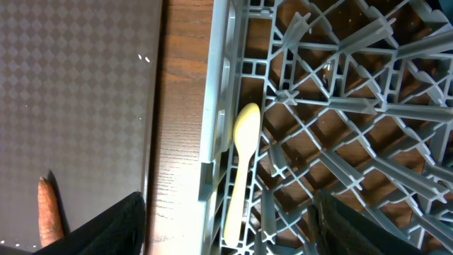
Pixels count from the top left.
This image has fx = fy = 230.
[INFO] gripper advance needed to reach the pale yellow spoon: 124 millimetres
[INFO] gripper advance needed to reach the carrot: 140 millimetres
[INFO] the carrot lateral offset from jaws: left 226 millimetres
[INFO] the pale yellow spoon horizontal side vs hand: right
